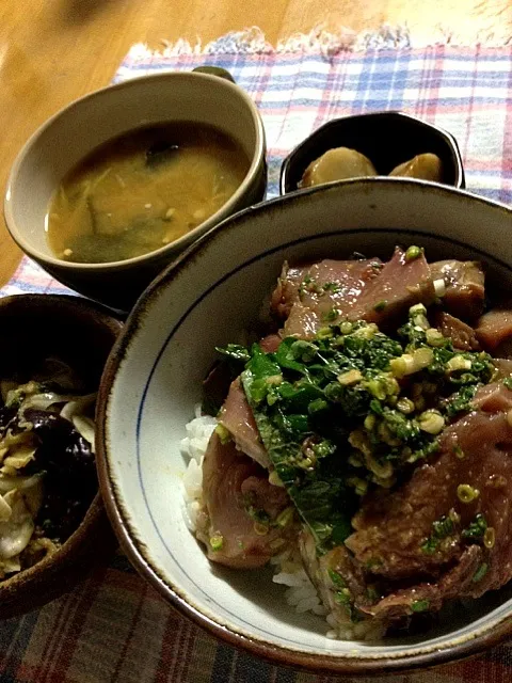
[request] the depth at the chopped green herb topping near (355, 411)? Measure in centimetres.
[reply] 35.7 cm
[request] Work out how far the white rice near (281, 560) is from the camera's viewpoint. Measure in centimetres.
[reply] 39.0 cm
[request] What's the distance from my viewpoint to the dark bowl with simmered taro near (374, 152)? Measure in centimetres.
[reply] 50.4 cm
[request] Tell me how far into the scene the miso soup near (144, 192) sits, measured from the camera. Measure in centimetres.
[reply] 49.4 cm
[request] Point (246, 144) vs point (120, 509): how much deeper into the scene is the first? Measure in centimetres.
[reply] 11.5 cm
[request] farther from camera: point (427, 21) than point (392, 212)? Yes or no?
[reply] yes
